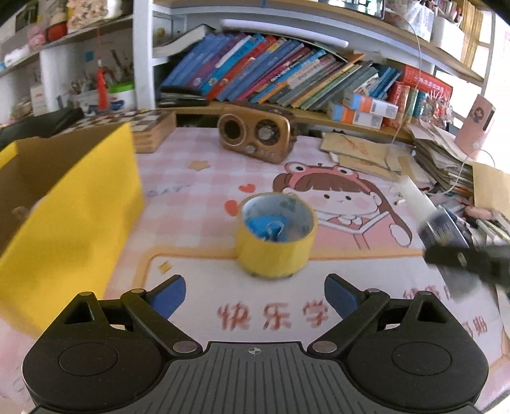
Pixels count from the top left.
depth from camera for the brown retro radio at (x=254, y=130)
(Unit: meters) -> 0.371
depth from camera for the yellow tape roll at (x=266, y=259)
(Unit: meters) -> 0.207
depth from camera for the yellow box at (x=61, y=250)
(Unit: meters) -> 0.127
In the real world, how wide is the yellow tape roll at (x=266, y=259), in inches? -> 2.8
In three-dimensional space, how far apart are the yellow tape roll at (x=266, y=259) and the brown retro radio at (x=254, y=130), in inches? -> 9.6
